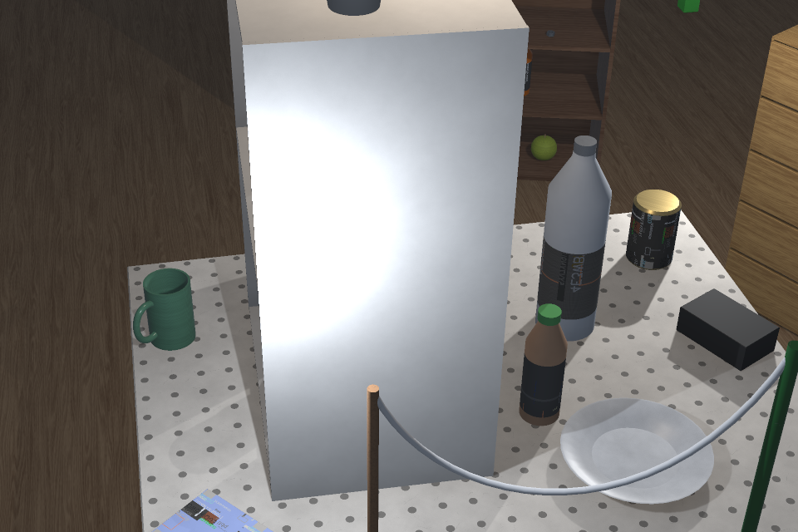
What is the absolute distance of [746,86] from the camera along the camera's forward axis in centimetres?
407.4

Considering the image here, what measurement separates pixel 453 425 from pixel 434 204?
325 mm

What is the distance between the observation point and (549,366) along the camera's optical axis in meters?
1.598

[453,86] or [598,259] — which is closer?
[453,86]

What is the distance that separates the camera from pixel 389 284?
4.517ft

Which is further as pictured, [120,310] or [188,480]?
[120,310]

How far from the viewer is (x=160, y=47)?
167.38 inches

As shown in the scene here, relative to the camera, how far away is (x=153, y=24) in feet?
14.459

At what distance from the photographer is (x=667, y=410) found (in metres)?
1.659

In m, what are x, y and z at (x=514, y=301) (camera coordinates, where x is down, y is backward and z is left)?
(0.054, -1.886, -0.176)

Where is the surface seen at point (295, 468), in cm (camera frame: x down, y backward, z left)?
(24.8, -151.3, 12.7)

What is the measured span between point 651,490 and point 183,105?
2.676 m

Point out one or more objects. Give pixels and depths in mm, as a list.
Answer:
- plate (634, 448): 1619 mm
- mug (167, 310): 1737 mm

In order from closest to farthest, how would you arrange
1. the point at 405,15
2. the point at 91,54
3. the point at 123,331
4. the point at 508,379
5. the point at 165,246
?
the point at 405,15 < the point at 508,379 < the point at 123,331 < the point at 165,246 < the point at 91,54

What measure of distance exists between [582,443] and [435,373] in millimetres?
271

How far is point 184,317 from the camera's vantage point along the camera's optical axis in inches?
69.17

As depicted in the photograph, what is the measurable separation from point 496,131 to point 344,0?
0.681 ft

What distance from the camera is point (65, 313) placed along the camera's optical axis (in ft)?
9.904
